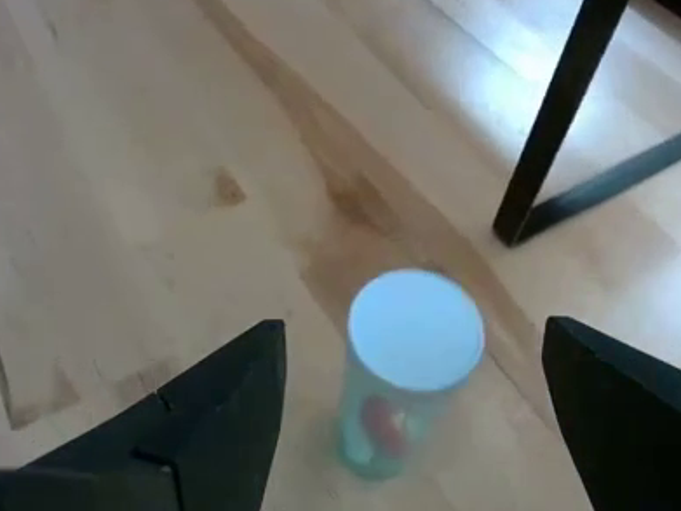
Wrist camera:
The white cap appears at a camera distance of 11 cm.
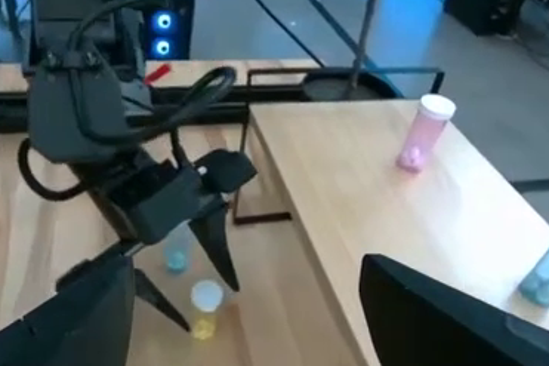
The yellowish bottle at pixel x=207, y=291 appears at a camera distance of 40 cm.
